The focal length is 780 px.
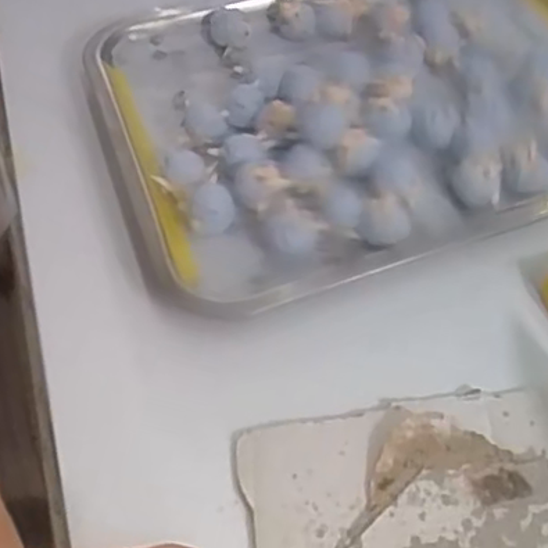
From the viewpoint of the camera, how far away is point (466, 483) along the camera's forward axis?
0.341 m

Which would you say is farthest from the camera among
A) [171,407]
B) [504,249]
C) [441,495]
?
[504,249]

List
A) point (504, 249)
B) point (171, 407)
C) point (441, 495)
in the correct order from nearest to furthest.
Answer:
point (441, 495) → point (171, 407) → point (504, 249)

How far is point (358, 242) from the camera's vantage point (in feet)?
1.375

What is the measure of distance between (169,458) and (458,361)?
14.3 cm

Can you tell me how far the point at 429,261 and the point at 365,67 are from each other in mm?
155

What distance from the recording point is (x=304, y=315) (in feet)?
1.307

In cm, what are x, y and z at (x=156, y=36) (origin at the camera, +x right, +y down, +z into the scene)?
(-8.0, -16.2, 52.7)

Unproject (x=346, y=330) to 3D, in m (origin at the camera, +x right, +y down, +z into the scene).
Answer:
(0.037, 0.028, 0.392)

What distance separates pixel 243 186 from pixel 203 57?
148 mm

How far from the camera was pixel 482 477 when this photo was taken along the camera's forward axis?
342mm

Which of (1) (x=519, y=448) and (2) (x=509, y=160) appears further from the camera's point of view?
(2) (x=509, y=160)

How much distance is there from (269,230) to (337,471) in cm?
13.8

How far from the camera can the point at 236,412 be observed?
0.371 meters

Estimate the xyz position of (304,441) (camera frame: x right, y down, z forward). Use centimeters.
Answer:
(1.5, 7.6, 36.1)

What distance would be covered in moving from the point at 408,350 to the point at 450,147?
0.464ft

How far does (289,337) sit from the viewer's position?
0.393 metres

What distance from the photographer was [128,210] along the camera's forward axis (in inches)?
17.38

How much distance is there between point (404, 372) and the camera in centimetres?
38.0

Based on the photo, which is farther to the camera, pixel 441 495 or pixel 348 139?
pixel 348 139

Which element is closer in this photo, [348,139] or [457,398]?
[457,398]

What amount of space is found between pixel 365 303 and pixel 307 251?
0.045 metres

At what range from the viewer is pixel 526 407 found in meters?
0.365
